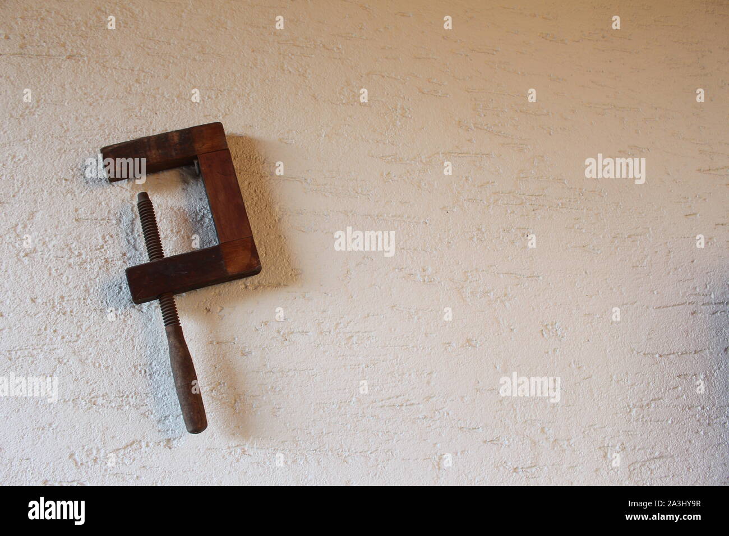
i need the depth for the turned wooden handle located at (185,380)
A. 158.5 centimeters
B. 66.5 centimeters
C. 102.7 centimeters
C.
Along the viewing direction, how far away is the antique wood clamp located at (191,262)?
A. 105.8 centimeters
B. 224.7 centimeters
A.
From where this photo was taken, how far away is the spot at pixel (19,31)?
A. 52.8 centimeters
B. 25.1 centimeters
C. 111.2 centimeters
C.
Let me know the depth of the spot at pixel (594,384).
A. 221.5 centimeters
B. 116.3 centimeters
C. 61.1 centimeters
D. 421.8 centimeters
B.
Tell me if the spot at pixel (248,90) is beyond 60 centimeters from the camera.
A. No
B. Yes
B.
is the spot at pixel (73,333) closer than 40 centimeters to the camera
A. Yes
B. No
B.
